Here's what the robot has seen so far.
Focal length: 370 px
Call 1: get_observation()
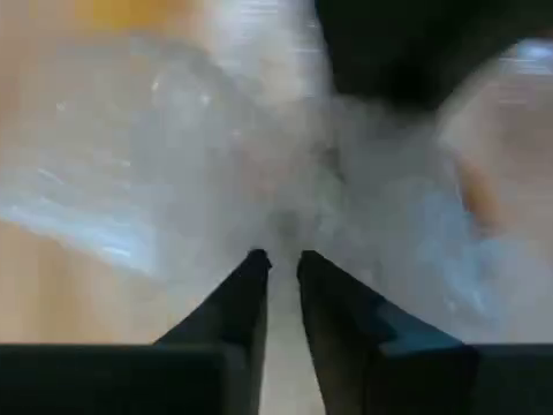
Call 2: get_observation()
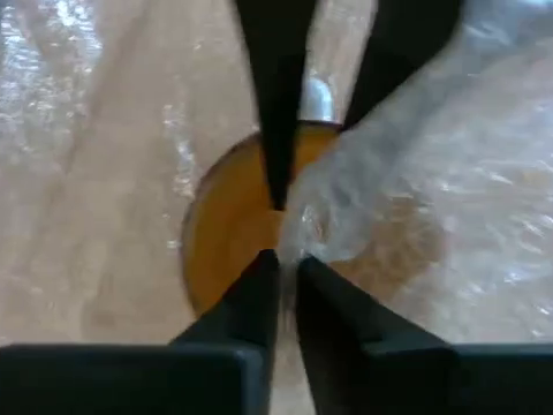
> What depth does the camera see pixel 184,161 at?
18.9cm
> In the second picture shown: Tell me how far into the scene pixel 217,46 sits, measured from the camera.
19.4cm
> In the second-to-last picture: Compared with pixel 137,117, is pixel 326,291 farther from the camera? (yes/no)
no
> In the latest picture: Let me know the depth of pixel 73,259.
17.6cm
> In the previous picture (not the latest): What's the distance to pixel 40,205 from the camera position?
18.3cm
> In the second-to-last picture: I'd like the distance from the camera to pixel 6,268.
18.3cm
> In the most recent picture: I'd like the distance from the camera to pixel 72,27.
18.2cm
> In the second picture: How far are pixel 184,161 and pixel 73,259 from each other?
7.2cm
